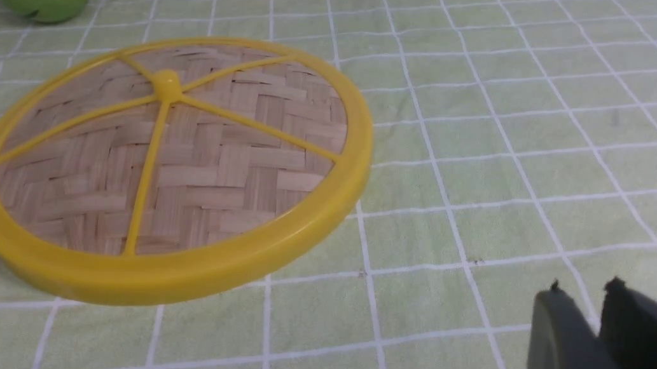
Tell me the distance from the viewpoint to the surface at <400, 263>. Round it. Write numbers in words.
Eleven inches
Find the depth of the surface at <395, 131>. Round it. Write numbers in words.
Fourteen inches
What's the range from the camera to the surface at <615, 228>? Round it. Write numbers in words.
Eleven inches
More than 5 inches between the camera and the surface at <413, 275>? Reply YES or NO.
YES
Estimate how far from the lens the surface at <277, 201> is. Round it. Write numbers in words.
Eleven inches
From this vantage point, how far off is the surface at <2, 345>? Round it. Write numbers in words.
Ten inches
From this vantage point, how far off is the surface at <254, 176>? Round it. Write numbers in words.
Twelve inches
